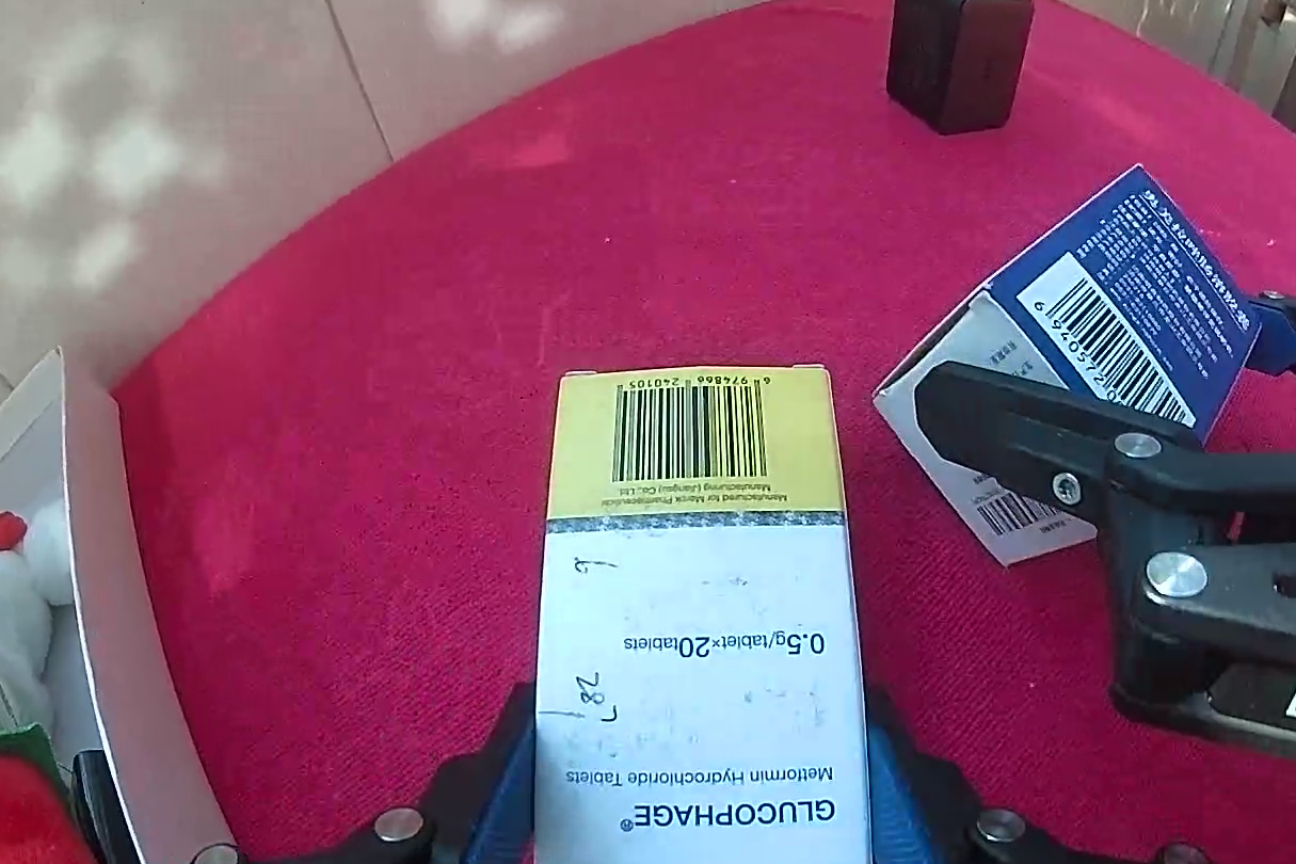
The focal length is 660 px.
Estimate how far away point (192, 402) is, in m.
0.19
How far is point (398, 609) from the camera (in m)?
0.15
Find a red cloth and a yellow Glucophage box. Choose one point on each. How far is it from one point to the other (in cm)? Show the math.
Red cloth: pixel (722, 191), depth: about 21.4 cm
Yellow Glucophage box: pixel (699, 668), depth: about 10.9 cm
Gap in the image plane: about 14.4 cm
Depth gap = 21.4 - 10.9 = 10.5 cm
Straight-line distance = sqrt(gap in the image plane^2 + depth gap^2) = sqrt(14.4^2 + 10.5^2) = 17.8 cm
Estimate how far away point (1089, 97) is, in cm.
24.8
